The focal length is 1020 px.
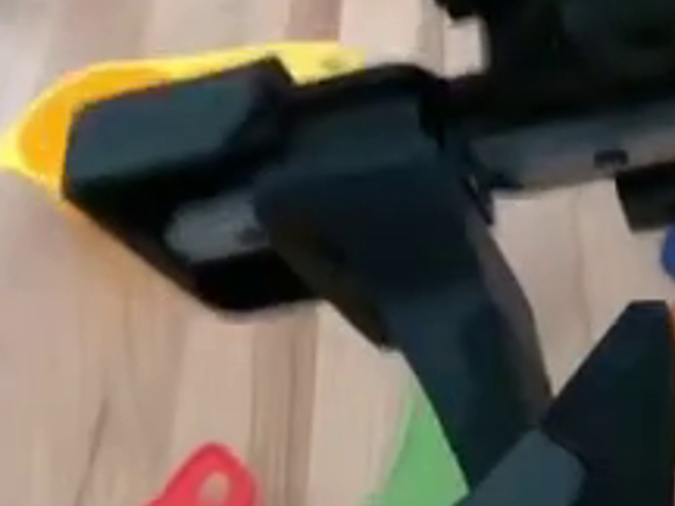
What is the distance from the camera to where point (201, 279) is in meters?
0.183

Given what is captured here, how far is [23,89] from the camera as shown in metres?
0.486

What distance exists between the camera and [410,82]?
0.490 ft

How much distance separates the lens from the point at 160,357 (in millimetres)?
368

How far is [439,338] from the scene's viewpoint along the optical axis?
137 mm

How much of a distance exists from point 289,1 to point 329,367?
20.6 cm

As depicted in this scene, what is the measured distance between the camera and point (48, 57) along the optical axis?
495 mm

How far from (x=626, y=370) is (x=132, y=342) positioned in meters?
0.307

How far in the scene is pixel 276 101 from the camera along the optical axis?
152mm

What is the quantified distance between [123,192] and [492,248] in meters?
0.055

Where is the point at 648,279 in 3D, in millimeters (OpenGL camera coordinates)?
(105, -10, -332)

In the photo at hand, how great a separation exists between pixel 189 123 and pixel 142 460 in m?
0.212

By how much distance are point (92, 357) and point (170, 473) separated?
0.059 meters

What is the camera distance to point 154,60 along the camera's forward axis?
0.474 meters

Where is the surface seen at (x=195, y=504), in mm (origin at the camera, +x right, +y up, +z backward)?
(-39, -72, -318)

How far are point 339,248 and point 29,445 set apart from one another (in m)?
0.242

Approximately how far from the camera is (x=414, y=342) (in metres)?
0.138

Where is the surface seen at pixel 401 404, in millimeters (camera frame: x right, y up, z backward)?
(22, -48, -330)
